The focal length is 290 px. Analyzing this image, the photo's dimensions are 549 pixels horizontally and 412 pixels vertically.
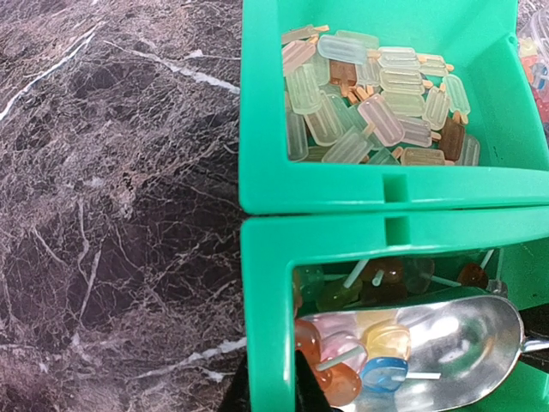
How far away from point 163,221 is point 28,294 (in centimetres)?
11.5

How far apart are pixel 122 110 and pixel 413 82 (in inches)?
6.93

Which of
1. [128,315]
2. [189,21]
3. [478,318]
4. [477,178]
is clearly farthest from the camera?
[189,21]

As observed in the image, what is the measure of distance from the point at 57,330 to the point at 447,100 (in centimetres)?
28.3

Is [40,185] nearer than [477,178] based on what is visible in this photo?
No

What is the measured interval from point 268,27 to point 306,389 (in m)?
0.096

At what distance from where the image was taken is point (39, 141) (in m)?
0.159

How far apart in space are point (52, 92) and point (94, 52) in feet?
0.139

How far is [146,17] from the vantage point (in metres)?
0.170

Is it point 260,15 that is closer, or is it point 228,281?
point 260,15

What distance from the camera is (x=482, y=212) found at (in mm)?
64

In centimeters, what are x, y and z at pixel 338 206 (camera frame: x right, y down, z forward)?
(1.5, 0.0, 6.1)

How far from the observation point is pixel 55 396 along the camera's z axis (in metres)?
0.135

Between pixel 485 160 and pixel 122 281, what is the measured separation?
0.230 m

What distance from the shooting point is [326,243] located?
61mm

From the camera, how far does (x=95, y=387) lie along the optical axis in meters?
0.137

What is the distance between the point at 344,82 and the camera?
0.462 ft

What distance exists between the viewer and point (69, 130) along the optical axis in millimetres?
159

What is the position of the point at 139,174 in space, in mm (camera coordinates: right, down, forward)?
(-72, -18, 154)

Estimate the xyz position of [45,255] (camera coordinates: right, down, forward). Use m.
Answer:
(-0.140, 0.031, 0.149)

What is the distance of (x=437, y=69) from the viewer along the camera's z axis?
15.2cm

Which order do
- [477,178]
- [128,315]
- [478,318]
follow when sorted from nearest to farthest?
[477,178] → [478,318] → [128,315]
